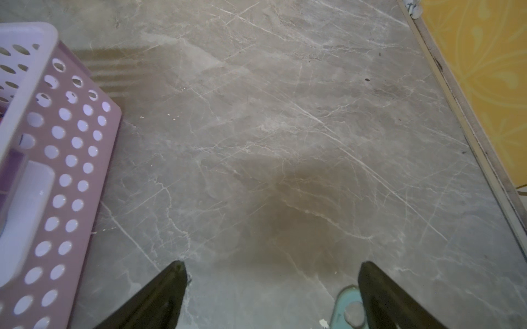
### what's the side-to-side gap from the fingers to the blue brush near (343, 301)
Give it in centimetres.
Estimate: 6.0 cm right.

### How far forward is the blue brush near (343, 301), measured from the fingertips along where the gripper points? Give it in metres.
0.026 m.

